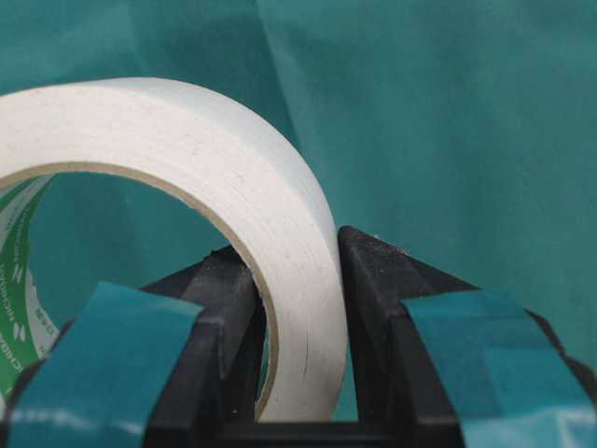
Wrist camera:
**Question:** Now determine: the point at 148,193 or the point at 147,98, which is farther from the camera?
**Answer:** the point at 148,193

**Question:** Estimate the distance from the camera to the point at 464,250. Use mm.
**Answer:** about 312 mm

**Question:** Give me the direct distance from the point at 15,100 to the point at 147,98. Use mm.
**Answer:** about 24 mm

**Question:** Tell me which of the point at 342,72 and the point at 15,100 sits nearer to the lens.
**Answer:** the point at 15,100

